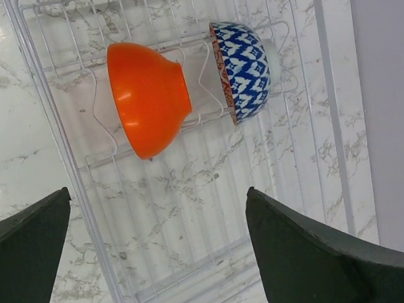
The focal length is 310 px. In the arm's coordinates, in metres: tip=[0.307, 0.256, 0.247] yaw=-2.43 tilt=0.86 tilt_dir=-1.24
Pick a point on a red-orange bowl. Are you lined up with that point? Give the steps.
Red-orange bowl: pixel (145, 95)
Going straight down, the gripper lands at: (78, 158)
Offset right in the picture ≈ 0.035 m
Offset up in the picture ≈ 0.061 m
Picture right, in the arm's axes = (cos(yaw), sin(yaw)) = (cos(-2.43), sin(-2.43)) = (-0.757, -0.653)
Picture up, in the arm's axes = (-sin(yaw), cos(yaw)) = (0.653, -0.757)
Move = offset right × picture right + offset up × picture up = 0.035 × (-0.757, -0.653) + 0.061 × (0.653, -0.757) = (0.013, -0.069) m
Target = tip + move = (0.307, 0.256) + (0.013, -0.069) = (0.320, 0.187) m
Length of the move = √(0.013² + (-0.069)²) = 0.070 m
Lined up (within 0.02 m)? 0.070 ≥ 0.02, so no
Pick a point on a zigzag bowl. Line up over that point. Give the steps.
Zigzag bowl: pixel (241, 71)
Going straight down, the gripper lands at: (78, 158)
Offset right in the picture ≈ 0.133 m
Offset up in the picture ≈ 0.086 m
Picture right, in the arm's axes = (cos(yaw), sin(yaw)) = (cos(-2.43), sin(-2.43)) = (-0.757, -0.653)
Picture up, in the arm's axes = (-sin(yaw), cos(yaw)) = (0.653, -0.757)
Move = offset right × picture right + offset up × picture up = 0.133 × (-0.757, -0.653) + 0.086 × (0.653, -0.757) = (-0.045, -0.152) m
Target = tip + move = (0.307, 0.256) + (-0.045, -0.152) = (0.262, 0.104) m
Length of the move = √((-0.045)² + (-0.152)²) = 0.159 m
Lined up to begin with (within 0.02 m)? 0.159 ≥ 0.02, so no
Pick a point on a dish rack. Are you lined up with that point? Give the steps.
Dish rack: pixel (170, 274)
Going straight down, the gripper lands at: (78, 158)
Offset right in the picture ≈ 0.119 m
Offset up in the picture ≈ -0.166 m
Picture right, in the arm's axes = (cos(yaw), sin(yaw)) = (cos(-2.43), sin(-2.43)) = (-0.757, -0.653)
Picture up, in the arm's axes = (-sin(yaw), cos(yaw)) = (0.653, -0.757)
Move = offset right × picture right + offset up × picture up = 0.119 × (-0.757, -0.653) + (-0.166) × (0.653, -0.757) = (-0.198, 0.048) m
Target = tip + move = (0.307, 0.256) + (-0.198, 0.048) = (0.109, 0.304) m
Length of the move = √((-0.198)² + 0.048²) = 0.204 m
Lined up (within 0.02 m)? 0.204 ≥ 0.02, so no
